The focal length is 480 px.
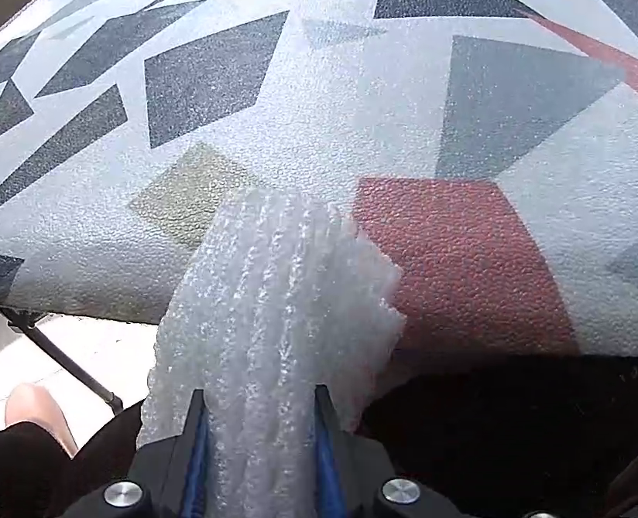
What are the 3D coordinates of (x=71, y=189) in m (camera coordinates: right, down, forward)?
(-0.131, -0.039, 0.228)

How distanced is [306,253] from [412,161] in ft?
0.312

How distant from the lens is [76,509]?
66 millimetres

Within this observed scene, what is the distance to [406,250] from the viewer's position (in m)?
0.168

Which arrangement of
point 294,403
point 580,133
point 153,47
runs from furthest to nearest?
point 153,47 → point 580,133 → point 294,403

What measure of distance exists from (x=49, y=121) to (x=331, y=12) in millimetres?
214

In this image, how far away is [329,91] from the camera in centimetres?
24.0

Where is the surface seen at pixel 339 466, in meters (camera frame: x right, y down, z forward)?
(0.005, 0.040, 0.085)

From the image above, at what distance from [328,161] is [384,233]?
4.8cm

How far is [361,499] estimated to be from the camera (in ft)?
0.254

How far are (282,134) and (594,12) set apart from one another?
0.261 m

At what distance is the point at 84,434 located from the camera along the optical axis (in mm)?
658

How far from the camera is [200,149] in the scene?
0.743 ft

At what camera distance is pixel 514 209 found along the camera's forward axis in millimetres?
171

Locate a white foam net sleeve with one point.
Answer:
(265, 334)

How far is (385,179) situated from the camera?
0.191m

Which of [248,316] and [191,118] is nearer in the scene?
[248,316]

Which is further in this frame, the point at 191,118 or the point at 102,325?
the point at 102,325
